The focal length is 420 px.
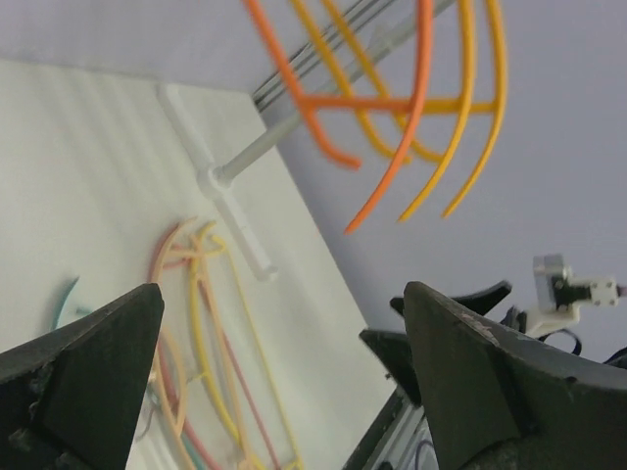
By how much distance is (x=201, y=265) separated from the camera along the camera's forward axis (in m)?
0.592

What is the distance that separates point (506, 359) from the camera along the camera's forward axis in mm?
82

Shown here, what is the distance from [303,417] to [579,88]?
2.200ft

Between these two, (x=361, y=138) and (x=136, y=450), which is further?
(x=361, y=138)

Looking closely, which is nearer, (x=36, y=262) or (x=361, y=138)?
(x=36, y=262)

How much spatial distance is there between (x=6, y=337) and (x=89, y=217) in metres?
0.168

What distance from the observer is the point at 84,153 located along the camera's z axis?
1.725ft

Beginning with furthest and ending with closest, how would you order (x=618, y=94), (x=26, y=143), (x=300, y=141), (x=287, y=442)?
(x=300, y=141) → (x=618, y=94) → (x=287, y=442) → (x=26, y=143)

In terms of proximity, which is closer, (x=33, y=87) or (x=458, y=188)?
(x=33, y=87)

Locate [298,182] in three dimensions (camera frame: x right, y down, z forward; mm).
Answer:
(-36, -118, 958)

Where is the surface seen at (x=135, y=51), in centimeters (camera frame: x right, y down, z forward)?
(-26.7, -27.5, 61.5)

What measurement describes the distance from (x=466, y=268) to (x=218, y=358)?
506 mm

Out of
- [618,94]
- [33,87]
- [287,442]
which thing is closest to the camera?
[33,87]

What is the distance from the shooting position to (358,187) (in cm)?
89.6

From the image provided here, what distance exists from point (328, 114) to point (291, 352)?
0.499 meters

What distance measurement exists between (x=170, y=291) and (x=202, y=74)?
431mm

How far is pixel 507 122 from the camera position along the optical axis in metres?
0.746

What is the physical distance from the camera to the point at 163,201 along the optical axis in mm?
597

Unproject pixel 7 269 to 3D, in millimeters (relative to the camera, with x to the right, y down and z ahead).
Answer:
(-304, 34, 398)

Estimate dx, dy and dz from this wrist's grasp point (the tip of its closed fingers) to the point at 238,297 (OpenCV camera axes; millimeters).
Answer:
(-102, 75, 484)

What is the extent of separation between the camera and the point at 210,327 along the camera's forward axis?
1.857ft

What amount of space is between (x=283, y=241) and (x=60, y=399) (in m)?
0.705

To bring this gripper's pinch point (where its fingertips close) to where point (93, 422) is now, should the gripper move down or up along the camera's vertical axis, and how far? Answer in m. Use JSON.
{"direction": "down", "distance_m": 0.023}

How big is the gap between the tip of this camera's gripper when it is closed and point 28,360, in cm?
8.4

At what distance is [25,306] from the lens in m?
0.398

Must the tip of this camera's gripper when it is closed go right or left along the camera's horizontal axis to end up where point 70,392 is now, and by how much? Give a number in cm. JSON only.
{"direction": "left", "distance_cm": 3.7}

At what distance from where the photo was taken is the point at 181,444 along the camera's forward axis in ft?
1.439
